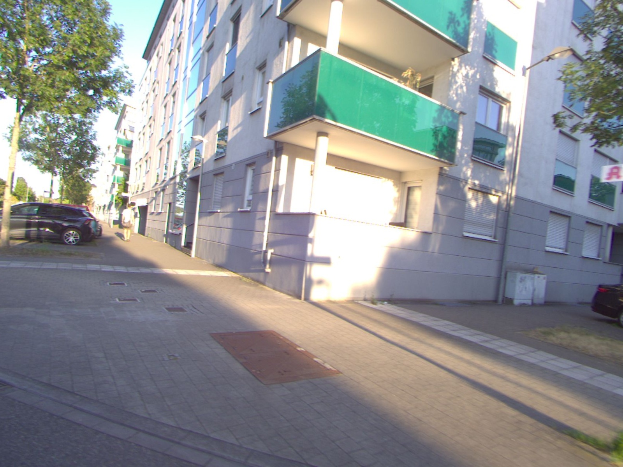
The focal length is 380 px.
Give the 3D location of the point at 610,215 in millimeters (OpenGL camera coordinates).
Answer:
(12738, 729, -16853)

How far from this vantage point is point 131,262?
36.6 feet

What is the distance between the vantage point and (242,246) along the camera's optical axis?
11.1 metres

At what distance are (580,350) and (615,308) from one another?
479 centimetres

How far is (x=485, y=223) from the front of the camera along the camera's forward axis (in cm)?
1184

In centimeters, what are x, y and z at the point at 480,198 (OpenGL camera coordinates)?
(500, 99, -1163)

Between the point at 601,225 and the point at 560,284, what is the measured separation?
393 cm

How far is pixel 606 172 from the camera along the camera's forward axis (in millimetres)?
3339

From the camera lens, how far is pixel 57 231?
14229 millimetres

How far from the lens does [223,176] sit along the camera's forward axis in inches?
536

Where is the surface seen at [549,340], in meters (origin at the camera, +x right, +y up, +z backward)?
(4.46, -1.93, -7.33)

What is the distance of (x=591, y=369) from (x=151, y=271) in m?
9.39

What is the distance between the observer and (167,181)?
2231cm

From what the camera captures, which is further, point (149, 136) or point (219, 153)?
point (149, 136)

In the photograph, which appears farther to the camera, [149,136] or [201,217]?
[149,136]

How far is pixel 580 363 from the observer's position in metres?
5.97

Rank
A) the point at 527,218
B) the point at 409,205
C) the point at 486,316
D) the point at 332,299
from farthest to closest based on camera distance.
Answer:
the point at 527,218
the point at 409,205
the point at 486,316
the point at 332,299

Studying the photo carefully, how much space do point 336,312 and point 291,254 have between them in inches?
73.4

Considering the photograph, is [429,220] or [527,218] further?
[527,218]

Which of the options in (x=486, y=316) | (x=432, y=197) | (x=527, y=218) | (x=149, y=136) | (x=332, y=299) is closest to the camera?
(x=332, y=299)

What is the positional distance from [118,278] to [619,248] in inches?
900

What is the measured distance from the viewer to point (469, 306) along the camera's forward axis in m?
10.6

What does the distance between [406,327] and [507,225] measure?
7.26 metres
